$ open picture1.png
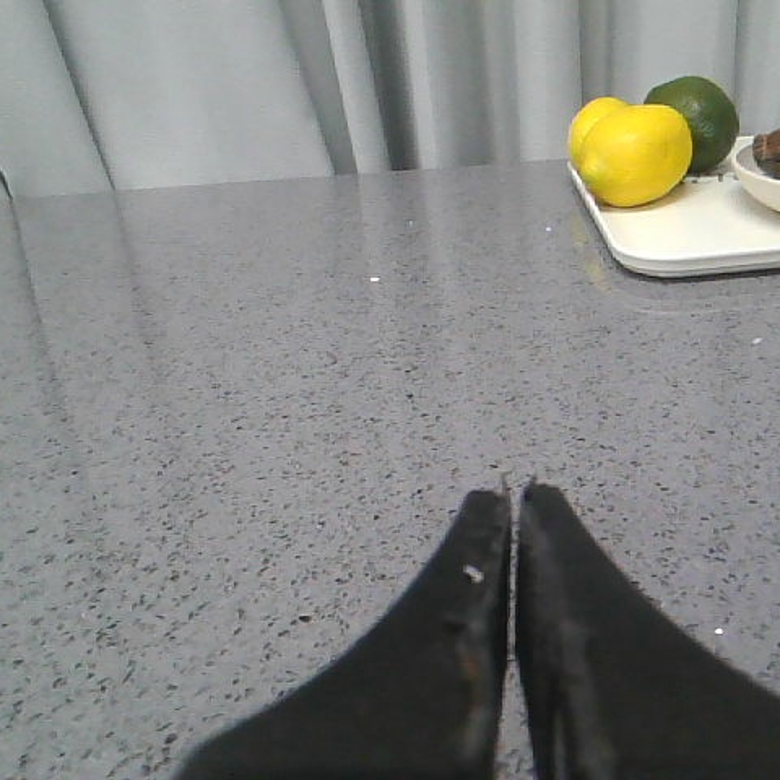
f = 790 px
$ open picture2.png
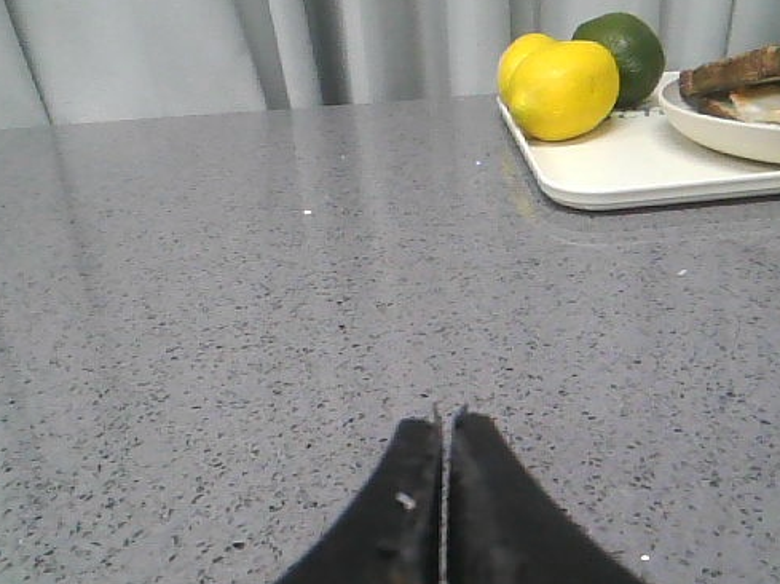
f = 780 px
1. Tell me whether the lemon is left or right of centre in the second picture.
right
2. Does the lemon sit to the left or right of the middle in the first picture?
right
